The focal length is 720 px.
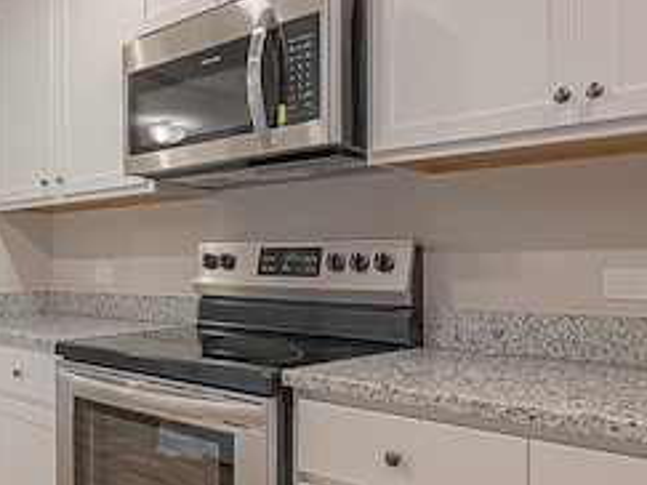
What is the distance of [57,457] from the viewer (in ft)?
6.69

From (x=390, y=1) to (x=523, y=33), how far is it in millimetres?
339

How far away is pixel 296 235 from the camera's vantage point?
2.35 m

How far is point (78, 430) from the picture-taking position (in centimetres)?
196

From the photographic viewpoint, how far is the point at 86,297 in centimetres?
308

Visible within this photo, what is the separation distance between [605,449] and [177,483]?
95 cm

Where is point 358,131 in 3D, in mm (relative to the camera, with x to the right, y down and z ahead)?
(63, -271, 1850)

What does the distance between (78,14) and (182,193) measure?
31.9 inches

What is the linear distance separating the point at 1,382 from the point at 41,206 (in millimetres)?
822

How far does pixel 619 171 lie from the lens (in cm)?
186

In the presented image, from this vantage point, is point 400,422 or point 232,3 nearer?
point 400,422

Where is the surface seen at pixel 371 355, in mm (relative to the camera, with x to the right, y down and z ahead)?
(99, 285, 1863)

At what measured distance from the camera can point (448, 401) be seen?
138 cm

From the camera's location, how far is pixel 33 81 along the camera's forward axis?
2781 millimetres

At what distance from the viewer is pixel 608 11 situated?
1583 millimetres

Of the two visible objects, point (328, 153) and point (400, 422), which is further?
point (328, 153)

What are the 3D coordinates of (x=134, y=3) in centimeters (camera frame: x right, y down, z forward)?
(-63, -78, 229)

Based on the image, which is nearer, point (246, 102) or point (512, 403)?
point (512, 403)

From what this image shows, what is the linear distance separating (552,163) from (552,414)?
83cm

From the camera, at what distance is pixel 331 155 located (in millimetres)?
1871

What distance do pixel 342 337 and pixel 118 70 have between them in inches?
48.8
